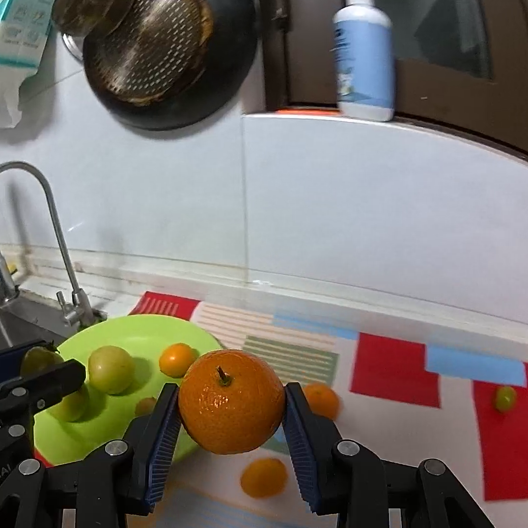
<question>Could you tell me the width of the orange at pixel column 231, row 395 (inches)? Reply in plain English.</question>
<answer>1.5 in wide.</answer>
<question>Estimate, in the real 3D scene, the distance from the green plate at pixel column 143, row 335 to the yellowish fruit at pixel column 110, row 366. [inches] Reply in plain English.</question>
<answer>Looks like 3.4 in.</answer>
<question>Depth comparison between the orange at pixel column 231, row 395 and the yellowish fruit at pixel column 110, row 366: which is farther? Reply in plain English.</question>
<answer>The yellowish fruit is the farther one.</answer>
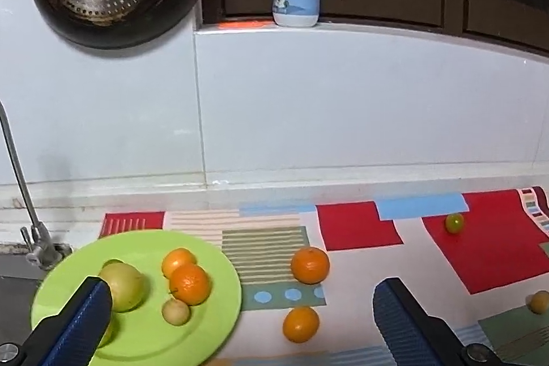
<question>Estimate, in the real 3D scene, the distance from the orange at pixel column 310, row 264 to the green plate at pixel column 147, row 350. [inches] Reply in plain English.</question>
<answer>Looks like 7.2 in.</answer>
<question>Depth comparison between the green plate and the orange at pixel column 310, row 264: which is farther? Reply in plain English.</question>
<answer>The orange is the farther one.</answer>
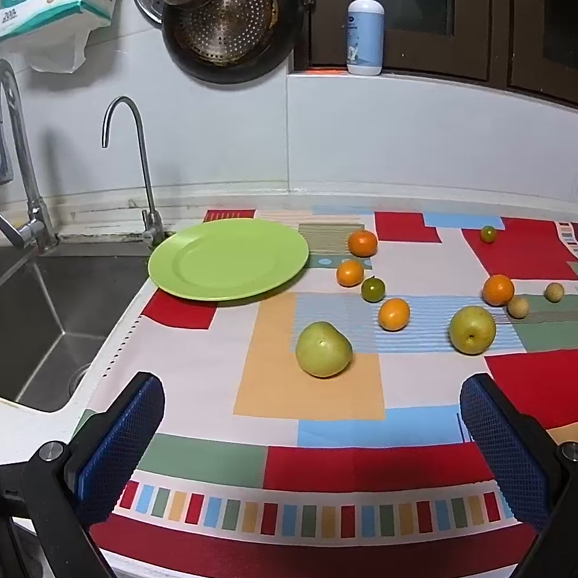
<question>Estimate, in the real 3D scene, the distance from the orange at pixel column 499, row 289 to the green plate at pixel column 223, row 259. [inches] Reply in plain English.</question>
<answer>Looks like 14.3 in.</answer>
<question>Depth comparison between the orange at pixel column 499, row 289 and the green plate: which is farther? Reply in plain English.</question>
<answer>The green plate is the farther one.</answer>
